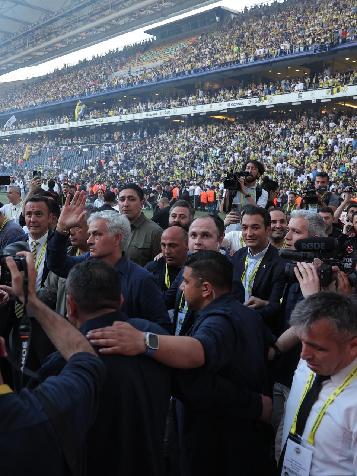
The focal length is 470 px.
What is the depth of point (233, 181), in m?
5.84
